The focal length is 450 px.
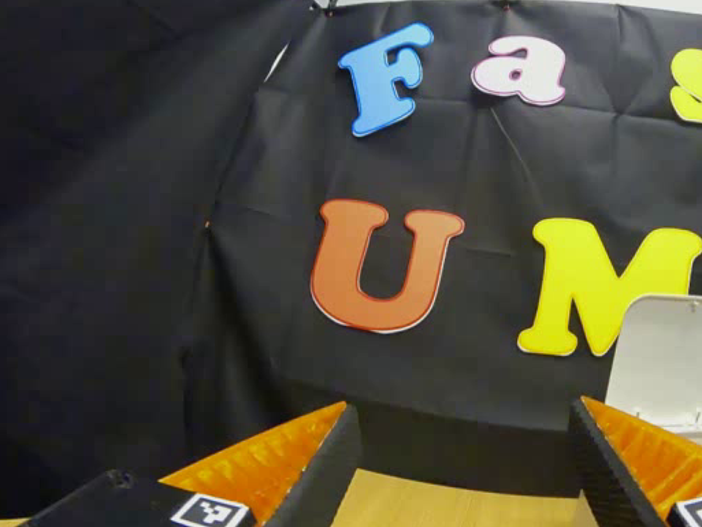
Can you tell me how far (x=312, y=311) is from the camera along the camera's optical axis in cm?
84.2

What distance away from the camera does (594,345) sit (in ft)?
2.154

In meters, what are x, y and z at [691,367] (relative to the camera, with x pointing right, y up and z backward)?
(0.384, -0.154, -0.386)

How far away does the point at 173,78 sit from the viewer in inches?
32.38

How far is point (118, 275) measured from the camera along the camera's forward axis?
785mm

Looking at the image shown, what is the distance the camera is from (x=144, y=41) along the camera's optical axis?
29.21 inches

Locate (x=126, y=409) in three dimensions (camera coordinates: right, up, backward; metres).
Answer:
(-0.487, -0.343, -0.780)

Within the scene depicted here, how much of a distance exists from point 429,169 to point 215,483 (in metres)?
0.815

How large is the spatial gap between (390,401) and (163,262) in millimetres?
548

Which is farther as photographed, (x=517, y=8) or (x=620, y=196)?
(x=517, y=8)

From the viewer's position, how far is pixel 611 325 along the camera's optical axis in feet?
2.140

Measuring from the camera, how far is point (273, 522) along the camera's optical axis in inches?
3.31

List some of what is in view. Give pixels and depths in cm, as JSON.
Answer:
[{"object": "bin", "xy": [683, 368], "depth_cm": 39.0}]

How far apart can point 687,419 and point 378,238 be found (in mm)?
633

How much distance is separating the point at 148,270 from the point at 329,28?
2.810 ft

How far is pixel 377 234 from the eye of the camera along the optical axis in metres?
0.841

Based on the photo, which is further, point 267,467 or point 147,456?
point 147,456

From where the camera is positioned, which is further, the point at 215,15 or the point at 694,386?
the point at 215,15
